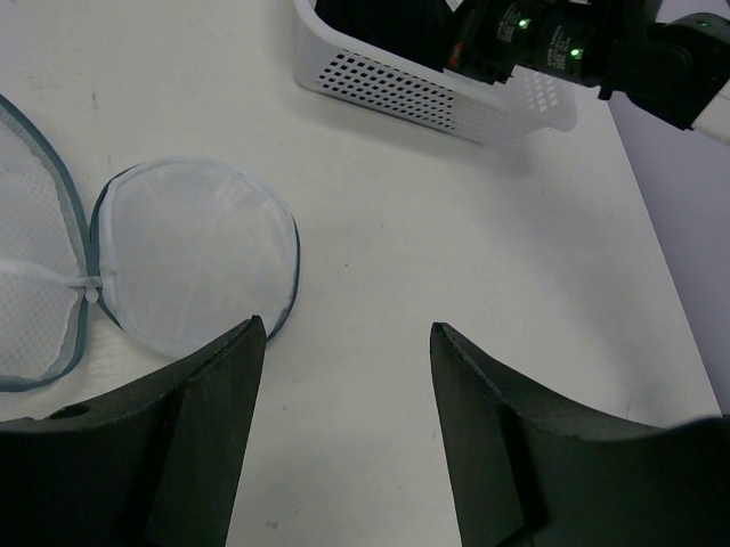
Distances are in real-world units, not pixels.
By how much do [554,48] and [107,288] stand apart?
1.231 ft

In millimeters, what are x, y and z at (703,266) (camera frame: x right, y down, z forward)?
(559, -17, 726)

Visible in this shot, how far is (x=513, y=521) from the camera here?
0.070 metres

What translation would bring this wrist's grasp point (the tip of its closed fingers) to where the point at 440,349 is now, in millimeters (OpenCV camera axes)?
(29, 4, -15)

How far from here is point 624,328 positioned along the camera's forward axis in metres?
0.622

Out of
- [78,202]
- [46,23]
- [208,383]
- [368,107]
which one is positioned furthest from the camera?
[368,107]

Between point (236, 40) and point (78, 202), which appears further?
point (236, 40)

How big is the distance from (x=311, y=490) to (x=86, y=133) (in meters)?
0.330

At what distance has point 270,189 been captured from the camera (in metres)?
0.393

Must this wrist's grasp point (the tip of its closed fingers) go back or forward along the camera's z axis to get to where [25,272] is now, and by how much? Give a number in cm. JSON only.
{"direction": "forward", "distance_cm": 9.9}

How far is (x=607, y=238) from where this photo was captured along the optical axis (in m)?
0.665

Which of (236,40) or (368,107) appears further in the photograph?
(368,107)

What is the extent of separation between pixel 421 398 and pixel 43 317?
0.307 metres

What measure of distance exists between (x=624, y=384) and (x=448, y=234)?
0.324 metres

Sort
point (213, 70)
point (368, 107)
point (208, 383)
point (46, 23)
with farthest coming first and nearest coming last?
point (368, 107) > point (213, 70) > point (46, 23) > point (208, 383)

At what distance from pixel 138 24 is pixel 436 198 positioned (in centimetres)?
33.5

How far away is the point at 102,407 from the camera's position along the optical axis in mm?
76

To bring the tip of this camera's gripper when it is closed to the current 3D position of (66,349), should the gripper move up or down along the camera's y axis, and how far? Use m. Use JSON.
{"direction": "down", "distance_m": 0.026}

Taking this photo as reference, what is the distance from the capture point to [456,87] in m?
0.420

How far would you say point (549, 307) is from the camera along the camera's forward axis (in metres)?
0.553

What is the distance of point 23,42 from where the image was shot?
33.9cm

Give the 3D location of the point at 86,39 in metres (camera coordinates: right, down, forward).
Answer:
(-0.229, -0.196, 0.364)

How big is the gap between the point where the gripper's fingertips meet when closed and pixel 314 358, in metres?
0.242

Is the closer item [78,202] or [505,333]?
[78,202]

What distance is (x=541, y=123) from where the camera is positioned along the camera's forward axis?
1.585 ft

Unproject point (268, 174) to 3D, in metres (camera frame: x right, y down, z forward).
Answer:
(-0.087, -0.094, 0.412)

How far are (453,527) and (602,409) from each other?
268 mm
